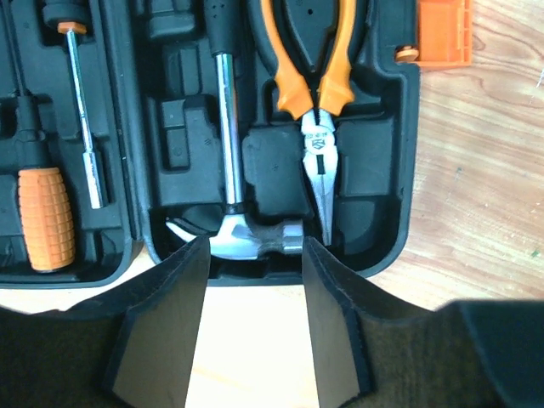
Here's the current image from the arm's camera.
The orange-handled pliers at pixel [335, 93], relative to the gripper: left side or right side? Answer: For the orange-handled pliers at pixel [335, 93], it's right.
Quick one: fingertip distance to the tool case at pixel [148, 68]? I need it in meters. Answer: I'd put it at 0.115 m.
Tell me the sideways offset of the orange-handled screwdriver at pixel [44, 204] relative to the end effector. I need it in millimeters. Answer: For the orange-handled screwdriver at pixel [44, 204]: 126 mm to the left.
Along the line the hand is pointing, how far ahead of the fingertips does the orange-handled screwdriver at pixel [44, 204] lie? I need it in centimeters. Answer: Roughly 4.2 cm ahead of the tips.
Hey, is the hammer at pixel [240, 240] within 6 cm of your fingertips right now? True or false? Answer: True
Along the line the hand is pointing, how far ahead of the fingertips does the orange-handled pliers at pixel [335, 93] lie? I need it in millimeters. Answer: I'd say 67 mm.
